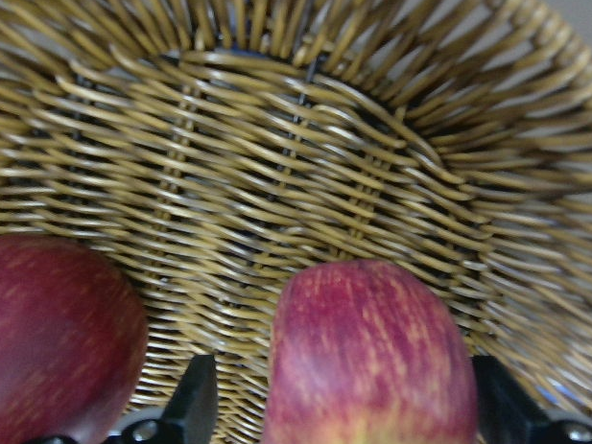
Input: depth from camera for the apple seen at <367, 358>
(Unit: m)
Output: 0.109
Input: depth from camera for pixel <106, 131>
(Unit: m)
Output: 0.145
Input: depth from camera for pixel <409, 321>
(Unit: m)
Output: 0.117
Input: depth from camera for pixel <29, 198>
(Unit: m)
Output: 0.157
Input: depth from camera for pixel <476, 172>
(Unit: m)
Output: 0.133
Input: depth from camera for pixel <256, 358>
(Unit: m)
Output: 0.184
